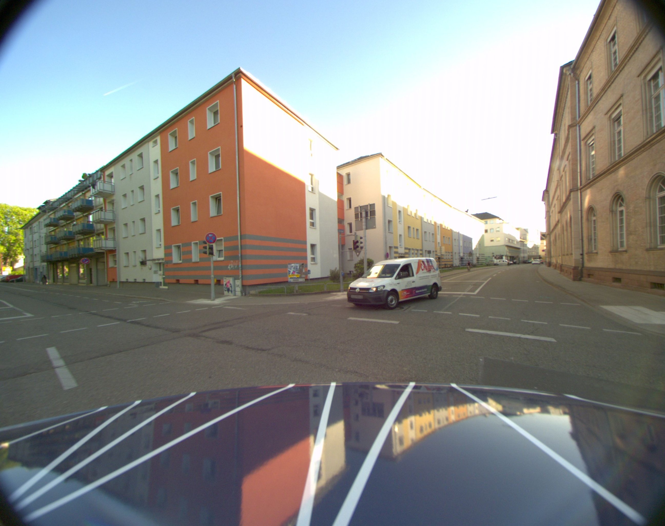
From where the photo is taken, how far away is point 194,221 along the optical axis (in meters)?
16.6

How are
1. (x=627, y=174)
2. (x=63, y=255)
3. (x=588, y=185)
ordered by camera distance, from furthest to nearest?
(x=63, y=255) → (x=588, y=185) → (x=627, y=174)

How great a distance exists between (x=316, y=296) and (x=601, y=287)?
14.8 metres

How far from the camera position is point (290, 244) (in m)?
15.9

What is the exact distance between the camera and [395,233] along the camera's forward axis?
2553 centimetres

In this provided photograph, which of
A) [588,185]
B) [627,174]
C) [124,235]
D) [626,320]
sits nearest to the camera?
[626,320]

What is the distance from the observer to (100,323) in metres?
7.99

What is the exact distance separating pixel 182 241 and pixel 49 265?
1737 inches

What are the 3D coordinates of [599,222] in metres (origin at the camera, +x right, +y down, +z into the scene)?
(14.68, -2.40, 12.88)

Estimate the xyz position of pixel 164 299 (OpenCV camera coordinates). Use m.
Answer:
(-10.13, 2.00, 13.98)

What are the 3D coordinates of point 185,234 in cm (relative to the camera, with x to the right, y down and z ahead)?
(-1030, -214, 1621)

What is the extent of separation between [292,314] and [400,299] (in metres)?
3.88

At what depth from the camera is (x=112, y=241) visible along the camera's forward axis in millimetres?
22884

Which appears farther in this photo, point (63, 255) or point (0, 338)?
point (63, 255)

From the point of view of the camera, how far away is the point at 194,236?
15.6m

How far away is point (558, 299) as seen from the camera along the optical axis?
32.4 ft

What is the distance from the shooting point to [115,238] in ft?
81.2

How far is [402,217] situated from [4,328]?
1116 inches

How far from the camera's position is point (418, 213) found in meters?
32.3

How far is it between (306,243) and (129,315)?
34.9ft

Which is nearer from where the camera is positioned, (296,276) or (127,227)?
(296,276)

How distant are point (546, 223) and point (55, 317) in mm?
69245
